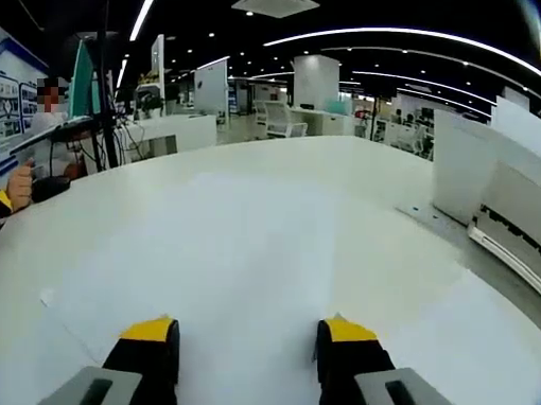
1. What's the distance to the spot at 393,322 from the camera position?
0.118m
2. Distance from camera to the spot at 191,164: does it exceed 0.2m? Return a boolean.
true
3. By what amount is the spot at 248,200 deeper than the spot at 169,355?
0.206m
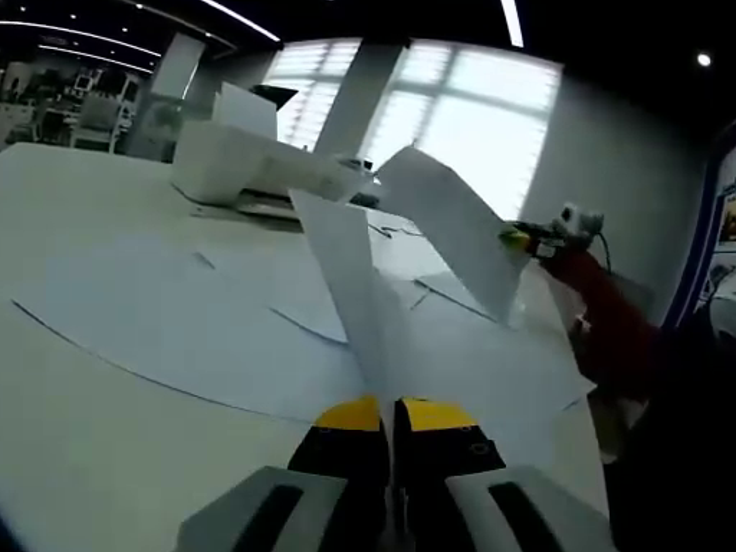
4. What's the distance to the spot at 529,167 from the camera position?
2.245m
5. Distance from camera to the spot at 495,193: does it exceed 5.2m? Return a boolean.
false
6. By what amount is the spot at 519,17 deeper than the spot at 429,368?
1.218m
